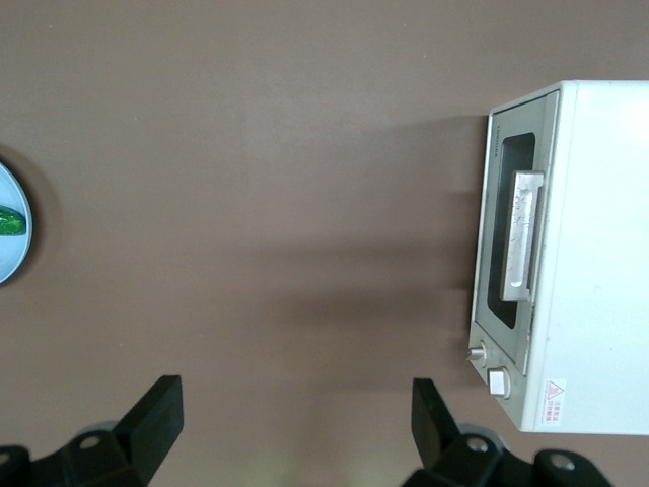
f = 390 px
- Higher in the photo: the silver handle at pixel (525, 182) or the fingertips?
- In the photo, the silver handle at pixel (525, 182) appears higher than the fingertips.
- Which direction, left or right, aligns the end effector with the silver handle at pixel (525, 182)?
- Easy: right.
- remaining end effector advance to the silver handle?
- 23.9 cm ahead.
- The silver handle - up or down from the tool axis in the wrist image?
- It's up.
